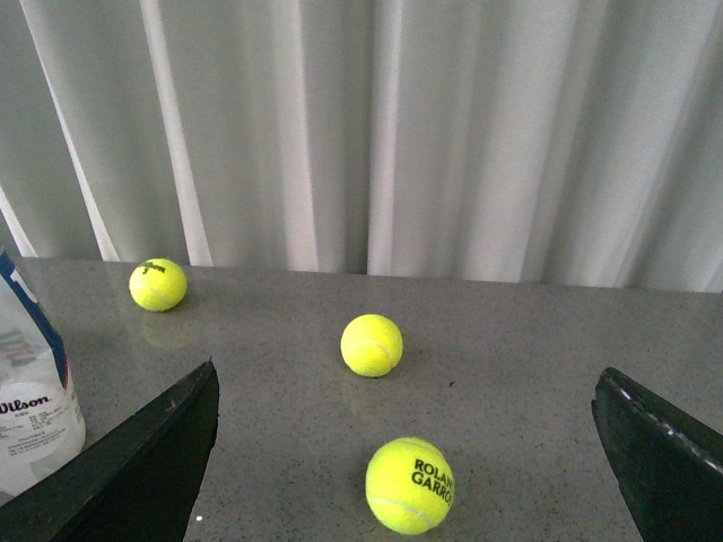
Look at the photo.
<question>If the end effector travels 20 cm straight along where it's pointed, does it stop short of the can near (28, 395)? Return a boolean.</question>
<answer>False</answer>
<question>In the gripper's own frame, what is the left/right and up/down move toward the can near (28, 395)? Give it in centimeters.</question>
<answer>Left 25.0 cm / down 16.7 cm</answer>
